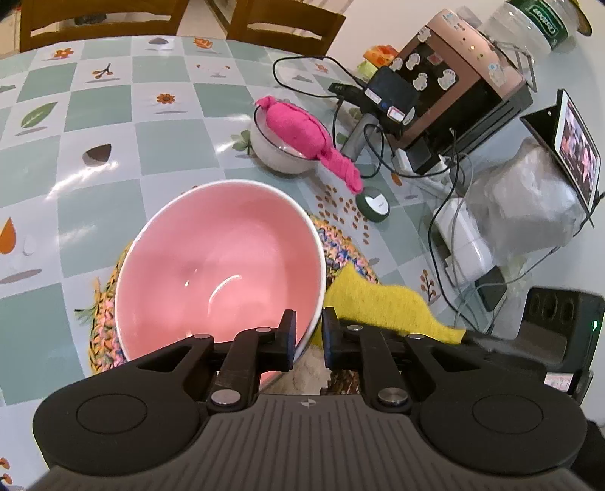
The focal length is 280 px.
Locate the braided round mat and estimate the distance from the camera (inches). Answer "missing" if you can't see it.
x=340, y=242, 14.5 inches

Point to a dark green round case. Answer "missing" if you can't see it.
x=373, y=202

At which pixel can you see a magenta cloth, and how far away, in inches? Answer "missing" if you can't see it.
x=303, y=132, 12.4 inches

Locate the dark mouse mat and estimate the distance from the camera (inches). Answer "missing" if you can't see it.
missing

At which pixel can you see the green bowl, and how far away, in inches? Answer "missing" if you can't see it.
missing

